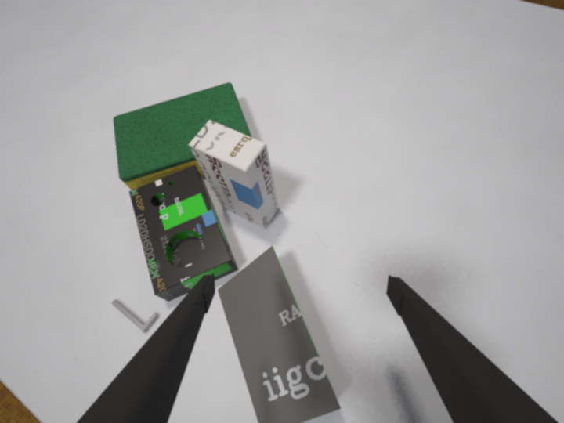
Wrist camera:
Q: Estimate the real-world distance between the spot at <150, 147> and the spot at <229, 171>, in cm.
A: 11 cm
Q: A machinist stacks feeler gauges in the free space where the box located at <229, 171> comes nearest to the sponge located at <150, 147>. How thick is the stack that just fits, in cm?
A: 2 cm
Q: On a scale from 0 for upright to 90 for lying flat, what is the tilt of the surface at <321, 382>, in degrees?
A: 50 deg
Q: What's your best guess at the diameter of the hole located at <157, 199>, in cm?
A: 1 cm
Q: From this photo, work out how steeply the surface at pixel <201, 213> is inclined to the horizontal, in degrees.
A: 0 deg
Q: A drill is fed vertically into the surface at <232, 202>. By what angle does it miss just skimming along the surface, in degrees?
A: 0 deg
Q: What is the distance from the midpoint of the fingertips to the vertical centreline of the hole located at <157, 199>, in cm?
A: 14 cm
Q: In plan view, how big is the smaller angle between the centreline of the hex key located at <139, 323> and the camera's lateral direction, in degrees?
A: 35 deg
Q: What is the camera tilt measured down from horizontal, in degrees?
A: 63 deg
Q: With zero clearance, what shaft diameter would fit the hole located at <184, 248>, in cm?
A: 3 cm
